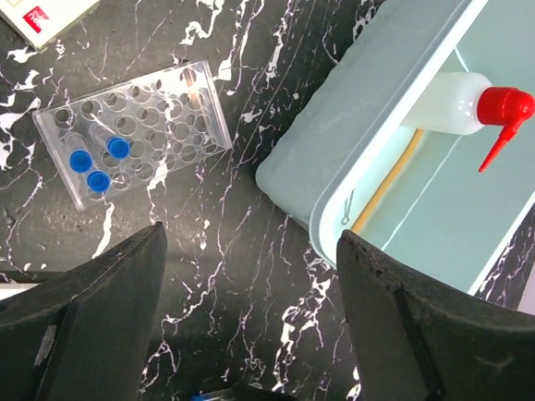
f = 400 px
Which way should the gripper move sideways to bump into the blue cap near (80,160), right or left, from the camera's view? -> Left
Sorting detections by x descending, would the teal bin near (458,12) come before or after an object sitting exactly at the image centre? -> Before
If this photo were mirrored horizontally, which would appear on the right, the blue cap near (80,160) or the red-nozzled wash bottle near (461,104)? -> The blue cap
Which vertical edge of the picture, left or right, is furthest from the red-nozzled wash bottle near (461,104)? -> Left
If the camera focused exactly on the red-nozzled wash bottle near (461,104), would the blue cap near (80,160) be blurred because it lies in front of the focus or behind the focus? -> In front of the focus
